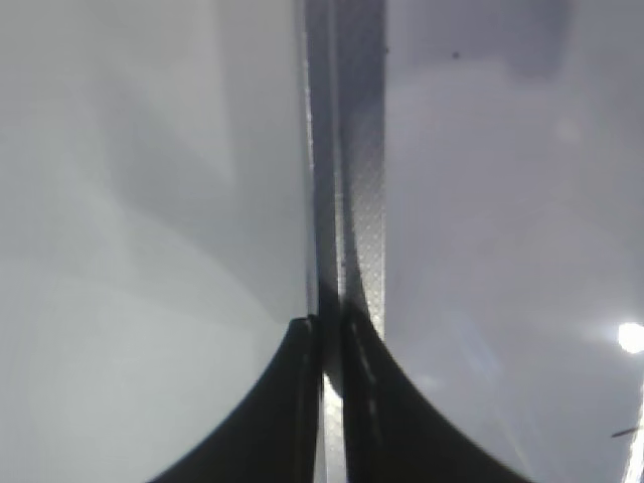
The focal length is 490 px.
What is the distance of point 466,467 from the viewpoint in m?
0.064

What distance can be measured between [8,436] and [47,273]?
2.60 inches

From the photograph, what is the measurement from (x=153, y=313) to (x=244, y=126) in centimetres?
6.8

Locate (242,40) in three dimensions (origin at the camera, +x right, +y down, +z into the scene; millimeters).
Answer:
(-22, -50, 135)

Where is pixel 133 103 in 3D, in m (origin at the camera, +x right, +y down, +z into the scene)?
(-0.052, -0.034, 0.137)

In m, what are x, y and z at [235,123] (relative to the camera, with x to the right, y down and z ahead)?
(-0.025, -0.029, 0.143)

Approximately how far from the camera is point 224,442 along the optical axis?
6.9cm

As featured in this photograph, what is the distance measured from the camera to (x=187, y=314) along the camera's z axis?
0.163 m

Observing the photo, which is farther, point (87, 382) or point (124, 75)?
point (87, 382)

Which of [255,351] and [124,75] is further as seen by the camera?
[255,351]

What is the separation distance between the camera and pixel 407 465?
64 millimetres

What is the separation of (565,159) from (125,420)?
0.175 metres

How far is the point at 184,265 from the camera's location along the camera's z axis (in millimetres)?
157

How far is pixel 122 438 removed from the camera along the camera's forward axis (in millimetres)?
178

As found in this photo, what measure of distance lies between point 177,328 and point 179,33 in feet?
0.300

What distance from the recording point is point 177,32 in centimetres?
13.2

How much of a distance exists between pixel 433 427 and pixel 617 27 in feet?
0.424

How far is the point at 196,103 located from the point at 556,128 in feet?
0.370

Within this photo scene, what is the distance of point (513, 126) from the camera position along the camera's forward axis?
159 millimetres

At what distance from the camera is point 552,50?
15.0 cm
